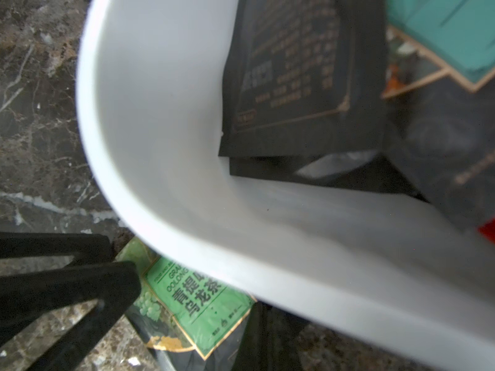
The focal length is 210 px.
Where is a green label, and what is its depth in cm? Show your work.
Pixel: (208, 307)
Opposite edges: (157, 260), (230, 331)
Size in the image = sqrt((230 - 157)**2 + (331 - 260)**2) = 102 px
Real size ~ 5.2 cm
Distance = focal length * real size / size in the image = 210 * 5.2 / 102 = 10.7 cm
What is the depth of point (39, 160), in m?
0.14
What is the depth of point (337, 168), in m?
0.07
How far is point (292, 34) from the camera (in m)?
0.07
